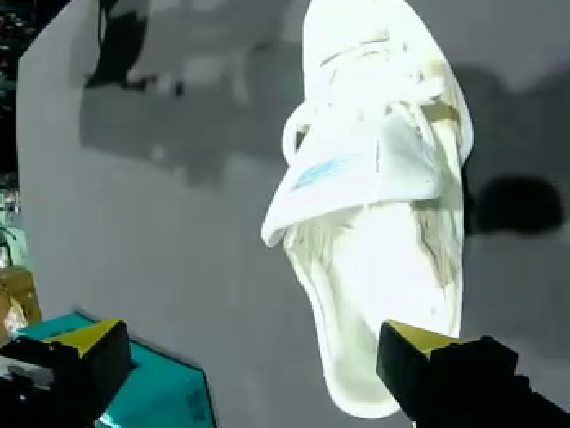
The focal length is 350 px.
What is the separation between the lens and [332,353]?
0.638 ft

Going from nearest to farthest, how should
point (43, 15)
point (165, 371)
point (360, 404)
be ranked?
point (360, 404), point (165, 371), point (43, 15)

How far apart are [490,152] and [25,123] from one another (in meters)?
0.87

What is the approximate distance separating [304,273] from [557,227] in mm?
188

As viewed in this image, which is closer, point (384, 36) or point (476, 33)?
point (384, 36)

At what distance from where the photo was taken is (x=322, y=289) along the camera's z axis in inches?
7.95

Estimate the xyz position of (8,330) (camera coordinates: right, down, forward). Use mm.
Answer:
(-2346, 1038, 2138)

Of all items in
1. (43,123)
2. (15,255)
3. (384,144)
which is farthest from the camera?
(15,255)

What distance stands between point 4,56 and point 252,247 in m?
2.49

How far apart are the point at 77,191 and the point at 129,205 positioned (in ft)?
0.53

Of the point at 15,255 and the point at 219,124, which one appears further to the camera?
the point at 15,255

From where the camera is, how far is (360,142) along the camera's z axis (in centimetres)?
11.6

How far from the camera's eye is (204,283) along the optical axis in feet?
1.22

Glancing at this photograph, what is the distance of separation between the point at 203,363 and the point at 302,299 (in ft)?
0.59

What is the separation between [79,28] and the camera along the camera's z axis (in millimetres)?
452

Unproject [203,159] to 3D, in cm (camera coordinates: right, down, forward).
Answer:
(-8.4, -5.6, 34.5)

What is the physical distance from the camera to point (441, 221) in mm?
164

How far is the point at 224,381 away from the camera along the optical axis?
381 mm

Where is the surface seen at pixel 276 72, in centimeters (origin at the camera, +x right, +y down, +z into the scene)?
(-0.7, -12.5, 28.8)

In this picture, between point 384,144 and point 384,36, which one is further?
point 384,36

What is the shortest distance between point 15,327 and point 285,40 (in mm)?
3191

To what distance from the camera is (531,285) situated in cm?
20.7

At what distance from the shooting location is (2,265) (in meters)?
2.87
